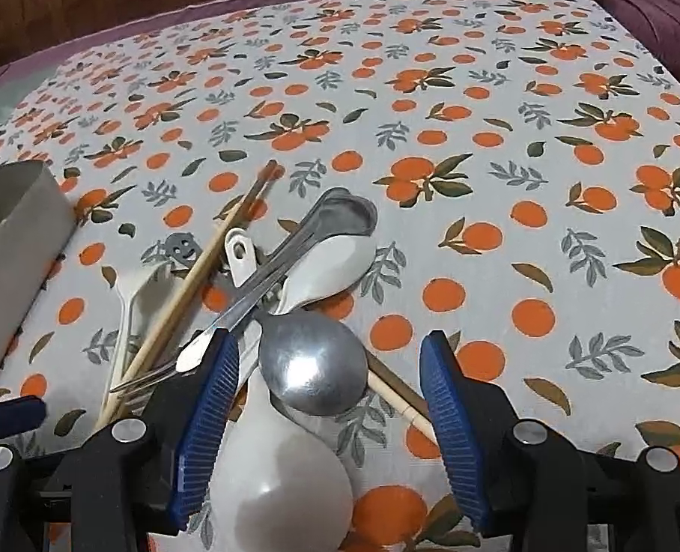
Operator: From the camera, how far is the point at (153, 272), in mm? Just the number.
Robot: 258
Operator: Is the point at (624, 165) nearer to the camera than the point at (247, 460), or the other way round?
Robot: point at (247, 460)
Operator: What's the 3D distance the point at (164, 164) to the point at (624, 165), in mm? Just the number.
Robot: 341
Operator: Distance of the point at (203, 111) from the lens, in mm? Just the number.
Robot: 390
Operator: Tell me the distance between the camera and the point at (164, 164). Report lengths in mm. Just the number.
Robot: 340
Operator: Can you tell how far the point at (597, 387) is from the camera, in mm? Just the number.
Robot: 175
